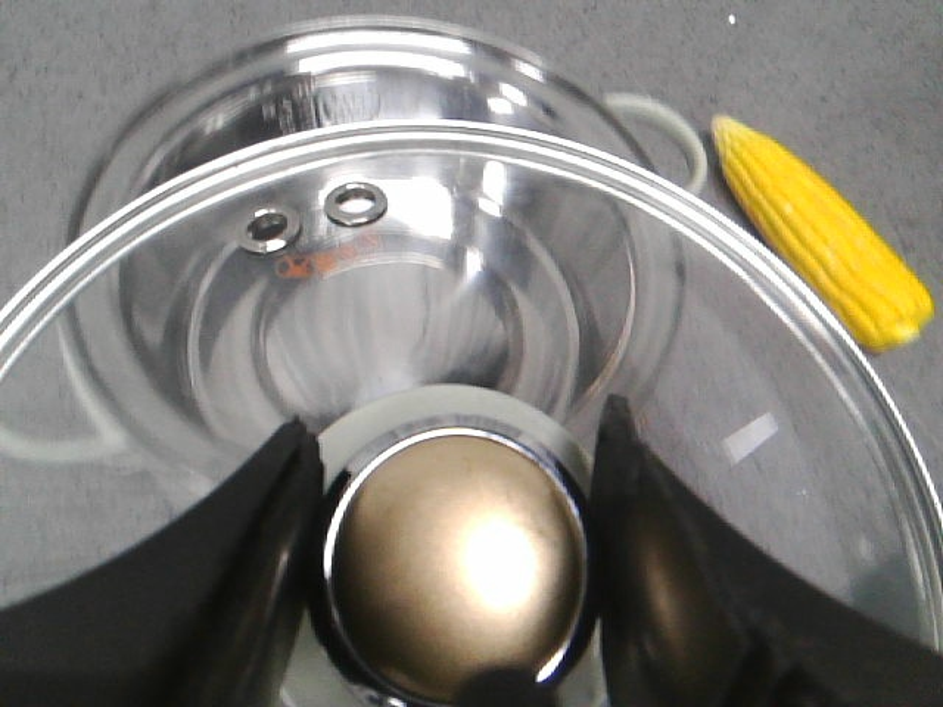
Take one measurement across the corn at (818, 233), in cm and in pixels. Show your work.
True span ≈ 18.4 cm
Endpoints: (713, 119), (914, 337)
Span in pixels = sqrt((914 - 713)^2 + (337 - 119)^2) = 297 px
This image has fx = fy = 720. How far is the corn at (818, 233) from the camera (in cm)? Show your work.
Depth = focal length * true span / span in pixels = 720 * 18.4 / 297 = 44.6 cm
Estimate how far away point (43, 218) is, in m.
0.429
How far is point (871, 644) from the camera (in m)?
0.068
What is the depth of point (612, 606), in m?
0.105
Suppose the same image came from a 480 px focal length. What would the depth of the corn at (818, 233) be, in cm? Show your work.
Depth = focal length * true span / span in pixels = 480 * 18.4 / 297 = 29.7 cm
